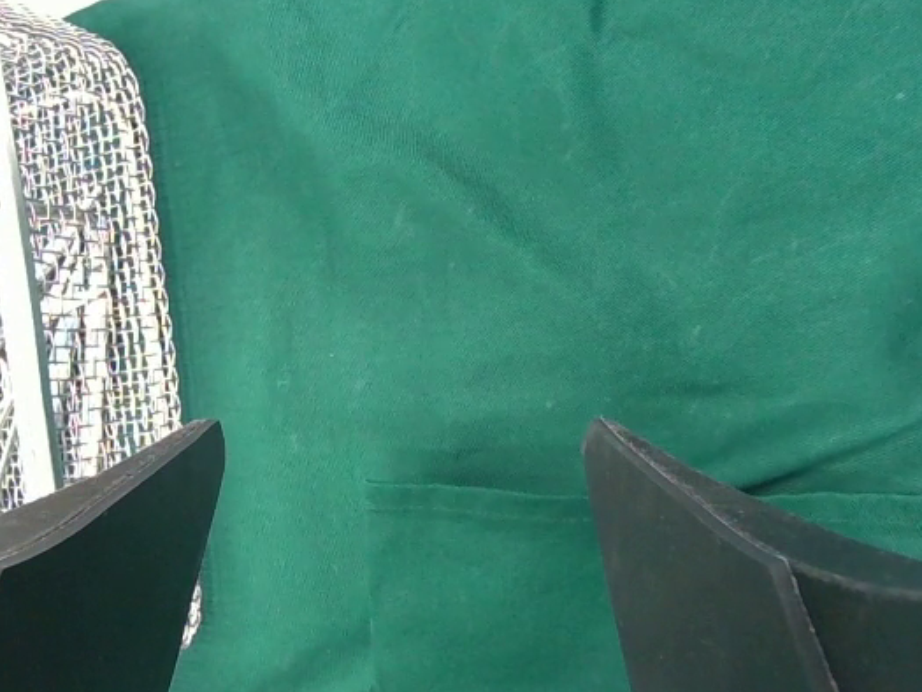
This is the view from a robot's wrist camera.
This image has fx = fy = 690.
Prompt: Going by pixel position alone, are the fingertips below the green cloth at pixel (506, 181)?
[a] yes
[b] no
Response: [a] yes

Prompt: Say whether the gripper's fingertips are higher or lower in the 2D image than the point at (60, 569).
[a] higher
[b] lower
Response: [a] higher

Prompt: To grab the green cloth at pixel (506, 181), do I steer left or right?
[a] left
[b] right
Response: [b] right

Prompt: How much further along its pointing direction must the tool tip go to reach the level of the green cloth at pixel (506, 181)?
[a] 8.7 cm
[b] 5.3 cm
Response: [a] 8.7 cm

